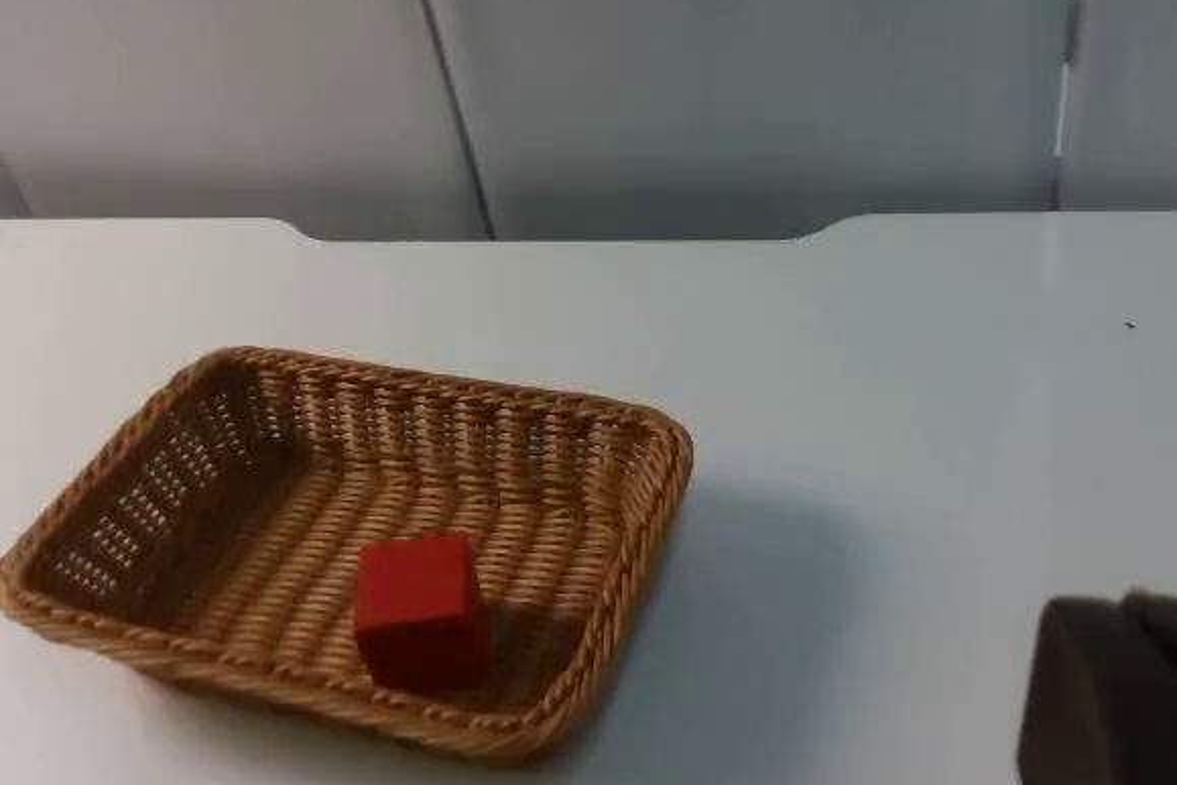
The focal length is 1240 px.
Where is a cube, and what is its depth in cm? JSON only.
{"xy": [421, 607], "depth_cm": 55.4}
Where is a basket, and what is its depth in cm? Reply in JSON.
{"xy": [267, 663], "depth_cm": 53.7}
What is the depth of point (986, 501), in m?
0.64
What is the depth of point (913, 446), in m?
0.68
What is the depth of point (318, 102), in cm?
89.2
